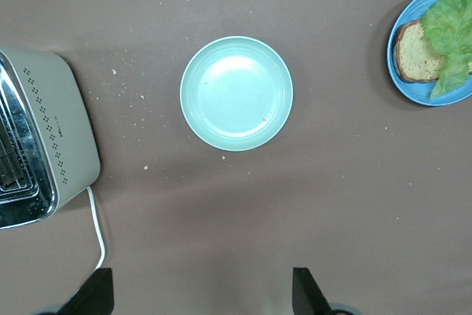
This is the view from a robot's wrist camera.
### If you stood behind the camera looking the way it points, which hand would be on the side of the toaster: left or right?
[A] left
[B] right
A

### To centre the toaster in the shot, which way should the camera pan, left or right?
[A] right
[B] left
B

